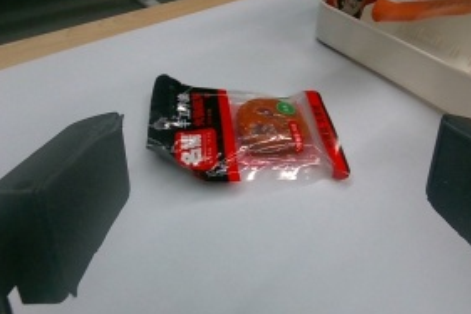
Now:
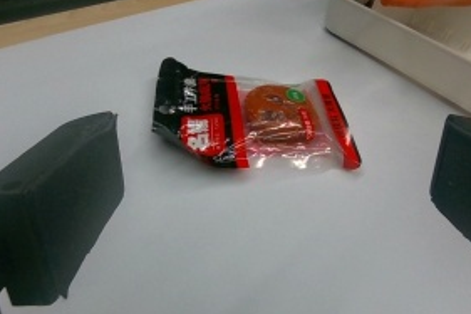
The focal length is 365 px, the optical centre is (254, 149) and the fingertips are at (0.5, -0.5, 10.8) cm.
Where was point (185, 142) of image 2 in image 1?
[179, 157]
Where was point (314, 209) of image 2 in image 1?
[304, 219]
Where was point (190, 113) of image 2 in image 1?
[183, 128]
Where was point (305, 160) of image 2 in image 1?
[295, 172]
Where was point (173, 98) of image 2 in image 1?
[167, 114]
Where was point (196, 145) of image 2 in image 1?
[190, 160]
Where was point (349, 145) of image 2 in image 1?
[338, 155]
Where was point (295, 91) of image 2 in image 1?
[286, 104]
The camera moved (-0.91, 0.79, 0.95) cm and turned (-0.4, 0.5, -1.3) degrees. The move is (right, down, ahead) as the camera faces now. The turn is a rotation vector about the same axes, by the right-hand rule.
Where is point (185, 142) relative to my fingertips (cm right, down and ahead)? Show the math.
In image 1: (179, 157)
Lens distortion: small
With the camera's turn undone = (179, 157) rotated by (0.4, -0.5, 1.3) degrees = (176, 153)
Shift in y = 153 - 142 = 11 px
Pixels from centre = 153 - 149 = 4 px
Depth = (focal length * move down - pixels from centre * move ahead) / shift = (365 * 0.79 - 4 * 0.95) / 11 = (288.35 - 3.8) / 11 = 284.55 / 11 = 25.9 cm
Right of the camera = (x - centre x) * depth / focal length = (185 - 254) * 25.9 / 365 = -4.9 cm
Down from the camera = (y - centre y) * depth / focal length = (142 - 149) * 25.9 / 365 = -0.5 cm
Offset = (right, down, depth) - fingertips = (-4.9, -0.5, 25.9) - (0.5, -0.5, 10.8) = (-5.4, 0.0, 15.1) cm
Between the fingers? no
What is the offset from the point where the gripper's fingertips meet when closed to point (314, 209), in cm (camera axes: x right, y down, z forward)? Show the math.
In image 1: (304, 219)
Lens distortion: small
With the camera's turn undone = (304, 219) rotated by (0.4, -0.5, 1.3) degrees = (299, 217)
Shift in x = 299 - 314 = -15 px
Pixels from centre = 299 - 254 = 45 px
Depth = (focal length * move right - pixels from centre * move ahead) / shift = (365 * (-0.91) - 45 * 0.95) / (-15) = (-332.15 - 42.75) / (-15) = -374.9 / (-15) = 25.0 cm
Right of the camera = (x - centre x) * depth / focal length = (314 - 254) * 25.0 / 365 = 4.1 cm
Down from the camera = (y - centre y) * depth / focal length = (209 - 149) * 25.0 / 365 = 4.1 cm
Offset = (right, down, depth) - fingertips = (4.1, 4.1, 25.0) - (0.5, -0.5, 10.8) = (3.6, 4.6, 14.2) cm
Between the fingers? no
